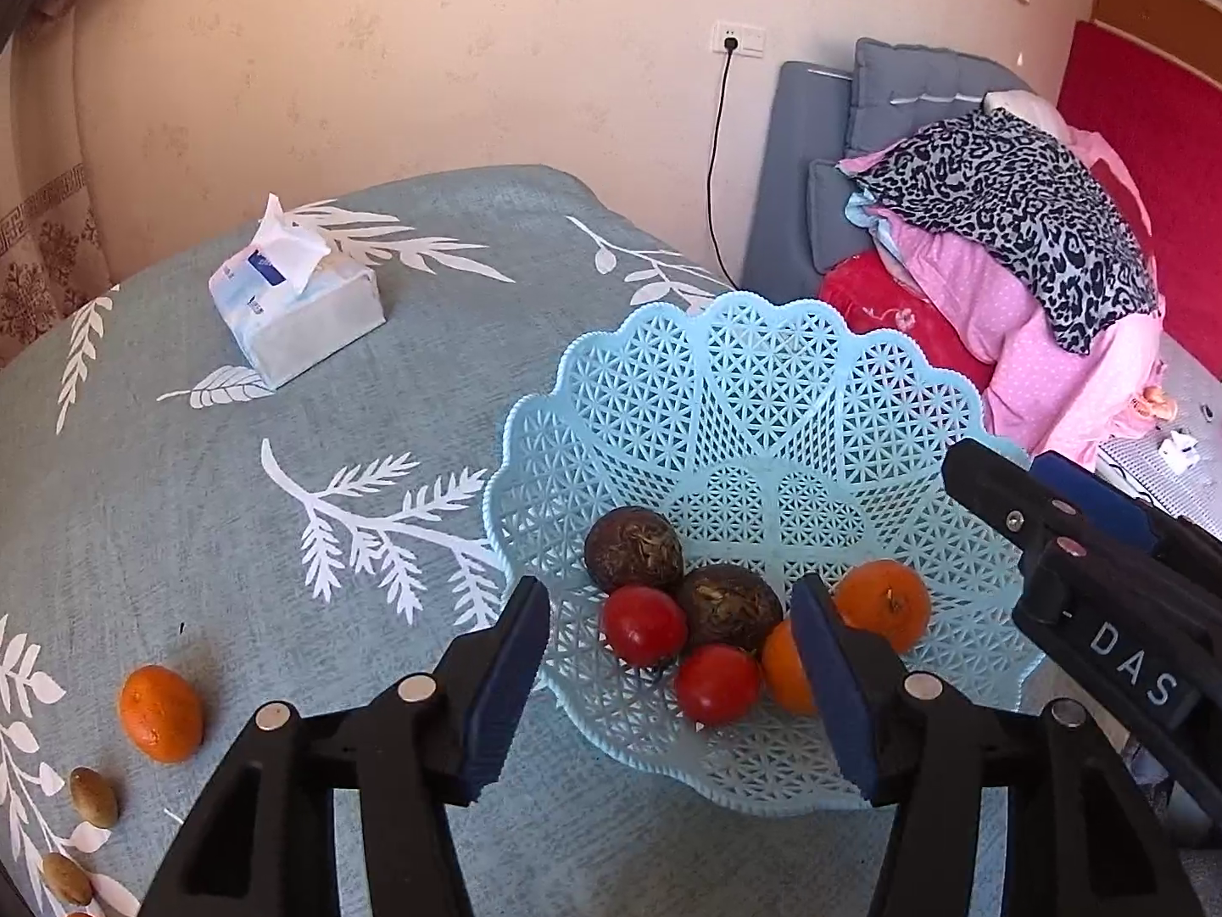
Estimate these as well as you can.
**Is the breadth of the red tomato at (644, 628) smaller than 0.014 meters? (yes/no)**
no

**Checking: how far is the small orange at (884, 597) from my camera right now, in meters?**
~0.169 meters

